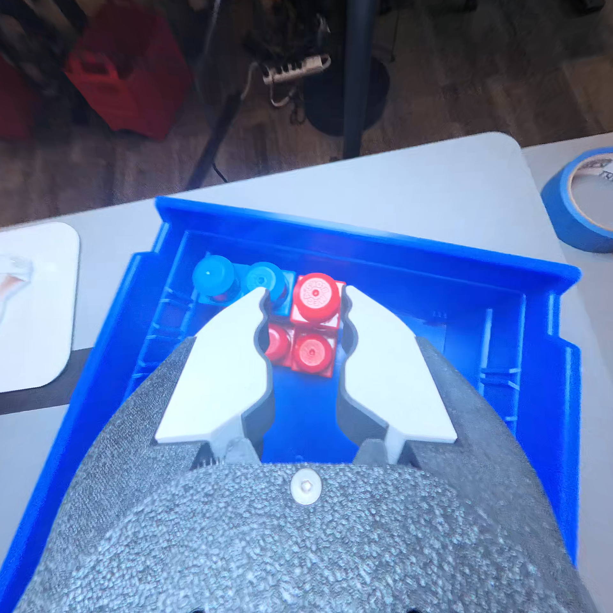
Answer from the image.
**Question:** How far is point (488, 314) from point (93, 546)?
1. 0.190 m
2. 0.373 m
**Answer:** 1.

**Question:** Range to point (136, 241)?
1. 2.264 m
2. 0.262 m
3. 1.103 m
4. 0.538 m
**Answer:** 2.

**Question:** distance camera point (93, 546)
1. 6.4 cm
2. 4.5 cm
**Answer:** 2.

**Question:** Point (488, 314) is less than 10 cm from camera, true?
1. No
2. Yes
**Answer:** 1.

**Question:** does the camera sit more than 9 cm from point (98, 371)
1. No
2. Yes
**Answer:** 2.

